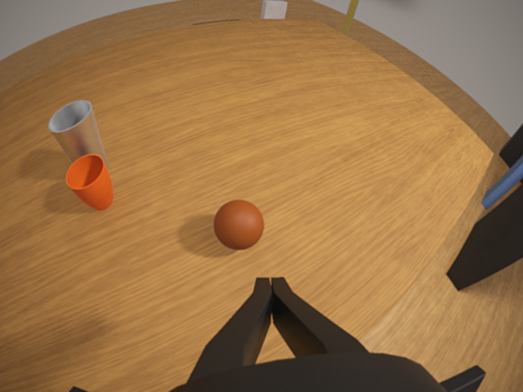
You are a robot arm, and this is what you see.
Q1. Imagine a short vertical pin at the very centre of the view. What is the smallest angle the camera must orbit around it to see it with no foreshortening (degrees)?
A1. 55

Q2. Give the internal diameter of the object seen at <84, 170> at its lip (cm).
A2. 5.2

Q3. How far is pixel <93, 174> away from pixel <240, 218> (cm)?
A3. 21.5

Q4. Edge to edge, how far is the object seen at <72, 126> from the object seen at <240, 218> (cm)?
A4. 19.0

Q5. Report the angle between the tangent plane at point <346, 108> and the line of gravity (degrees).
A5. 90

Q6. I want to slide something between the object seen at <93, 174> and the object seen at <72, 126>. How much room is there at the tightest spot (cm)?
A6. 1.0

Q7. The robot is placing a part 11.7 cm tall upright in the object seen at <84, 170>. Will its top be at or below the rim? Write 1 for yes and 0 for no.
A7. 0

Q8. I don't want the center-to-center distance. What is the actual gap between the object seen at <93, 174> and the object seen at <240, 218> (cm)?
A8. 14.1

